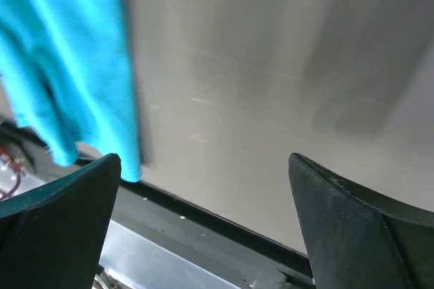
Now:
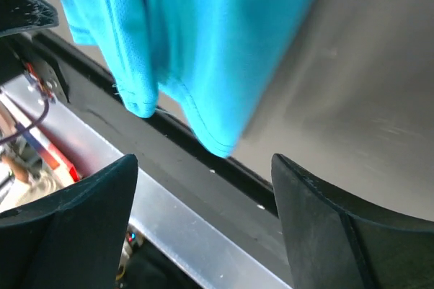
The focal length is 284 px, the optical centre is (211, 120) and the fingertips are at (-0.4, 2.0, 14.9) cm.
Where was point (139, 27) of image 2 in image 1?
[49, 113]
